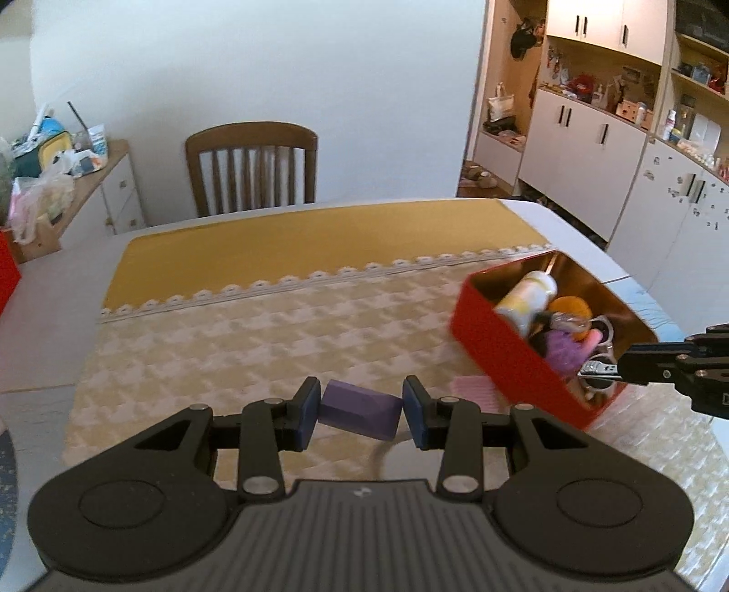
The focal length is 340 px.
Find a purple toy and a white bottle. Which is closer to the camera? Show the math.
Purple toy: pixel (350, 408), depth ≈ 12.7 cm
White bottle: pixel (532, 294), depth ≈ 32.1 cm
Depths: 12.7 < 32.1
Closer: purple toy
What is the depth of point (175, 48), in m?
0.702
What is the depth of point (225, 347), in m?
0.316
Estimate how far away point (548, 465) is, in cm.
6.0
